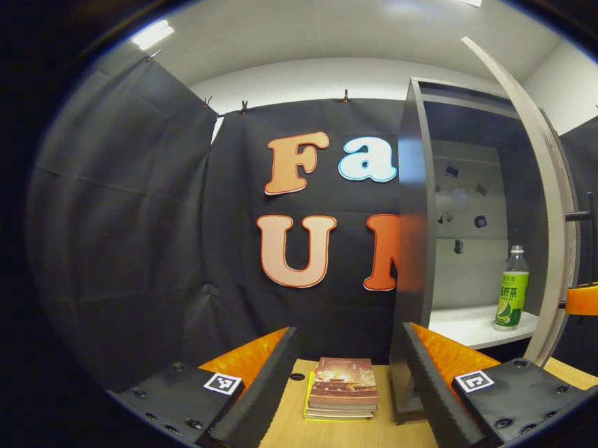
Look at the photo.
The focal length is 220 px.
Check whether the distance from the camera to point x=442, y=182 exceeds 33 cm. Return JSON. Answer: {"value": true}
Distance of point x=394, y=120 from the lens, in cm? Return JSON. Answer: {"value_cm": 80.7}
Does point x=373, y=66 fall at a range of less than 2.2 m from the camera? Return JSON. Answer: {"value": true}
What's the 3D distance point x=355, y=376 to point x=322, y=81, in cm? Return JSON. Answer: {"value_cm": 178.3}
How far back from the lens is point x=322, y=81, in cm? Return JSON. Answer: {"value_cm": 120.6}
